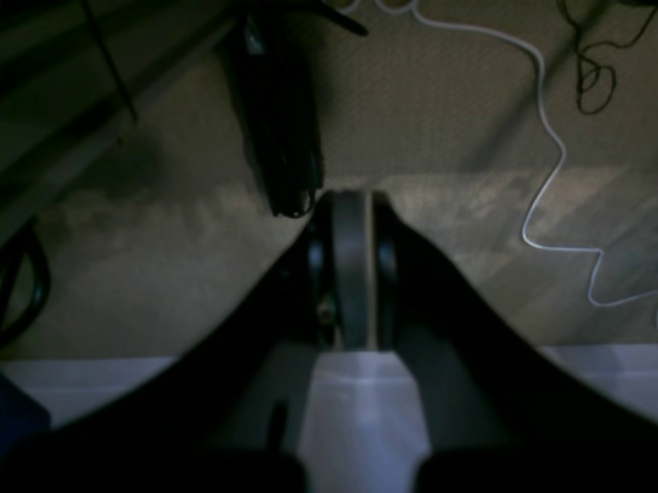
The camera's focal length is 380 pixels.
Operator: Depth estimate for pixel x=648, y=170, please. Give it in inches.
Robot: Close to 27.8 inches.
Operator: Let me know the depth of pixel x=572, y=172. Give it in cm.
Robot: 71.7 centimeters from the camera.
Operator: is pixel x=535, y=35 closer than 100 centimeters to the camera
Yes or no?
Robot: yes
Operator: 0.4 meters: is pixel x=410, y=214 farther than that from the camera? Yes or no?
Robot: yes
